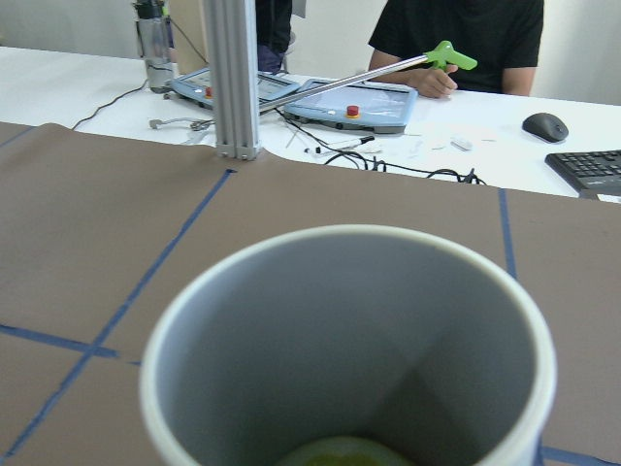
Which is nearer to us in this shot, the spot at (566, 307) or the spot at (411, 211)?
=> It's the spot at (566, 307).
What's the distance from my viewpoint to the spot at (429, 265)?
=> I'd estimate 135 millimetres.
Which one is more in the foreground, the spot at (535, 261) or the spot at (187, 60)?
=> The spot at (535, 261) sits closer.
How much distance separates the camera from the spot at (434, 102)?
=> I'd say 1172 millimetres.
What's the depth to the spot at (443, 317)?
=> Close to 140 millimetres.
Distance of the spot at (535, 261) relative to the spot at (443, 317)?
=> Roughly 450 millimetres.
